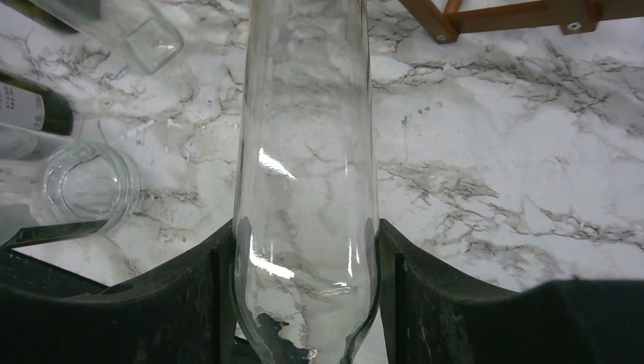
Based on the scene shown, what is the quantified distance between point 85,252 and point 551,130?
0.470 m

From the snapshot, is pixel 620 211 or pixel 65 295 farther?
pixel 65 295

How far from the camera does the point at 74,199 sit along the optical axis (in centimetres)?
32.5

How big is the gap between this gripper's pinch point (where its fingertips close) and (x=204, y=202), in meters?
0.208

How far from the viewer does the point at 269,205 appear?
0.388 feet

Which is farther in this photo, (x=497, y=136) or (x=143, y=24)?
(x=143, y=24)

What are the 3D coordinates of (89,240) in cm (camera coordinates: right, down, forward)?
(-23.8, 5.8, 33.1)

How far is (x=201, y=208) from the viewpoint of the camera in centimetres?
32.4

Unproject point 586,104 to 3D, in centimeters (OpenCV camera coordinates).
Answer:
(24.4, -7.4, 30.3)

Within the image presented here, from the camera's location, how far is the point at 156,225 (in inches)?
12.86

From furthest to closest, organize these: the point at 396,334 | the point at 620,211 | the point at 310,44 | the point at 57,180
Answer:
the point at 57,180 > the point at 620,211 > the point at 310,44 > the point at 396,334

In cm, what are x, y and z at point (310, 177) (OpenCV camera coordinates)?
(-0.5, -0.3, 12.0)

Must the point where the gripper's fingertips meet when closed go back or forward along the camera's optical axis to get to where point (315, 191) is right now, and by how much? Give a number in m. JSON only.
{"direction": "back", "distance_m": 0.031}

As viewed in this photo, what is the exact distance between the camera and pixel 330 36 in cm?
13.5

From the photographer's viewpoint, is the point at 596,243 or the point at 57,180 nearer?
the point at 596,243

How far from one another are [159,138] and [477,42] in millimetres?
325

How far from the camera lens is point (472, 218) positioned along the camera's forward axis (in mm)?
305

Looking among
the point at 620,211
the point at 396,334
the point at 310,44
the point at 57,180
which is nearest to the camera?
the point at 396,334

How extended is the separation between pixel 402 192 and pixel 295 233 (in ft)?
0.701

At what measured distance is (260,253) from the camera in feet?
0.373

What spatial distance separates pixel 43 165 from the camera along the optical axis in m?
0.328

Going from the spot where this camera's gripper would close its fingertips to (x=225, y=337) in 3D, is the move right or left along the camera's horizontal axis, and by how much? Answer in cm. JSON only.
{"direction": "left", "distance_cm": 2.7}

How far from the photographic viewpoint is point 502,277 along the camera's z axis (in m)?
0.300

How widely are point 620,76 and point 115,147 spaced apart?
493mm

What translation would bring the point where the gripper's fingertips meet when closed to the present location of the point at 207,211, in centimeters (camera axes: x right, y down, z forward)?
(-10.9, 0.8, 17.4)

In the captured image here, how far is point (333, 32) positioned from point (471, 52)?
233mm

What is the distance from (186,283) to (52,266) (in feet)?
1.169
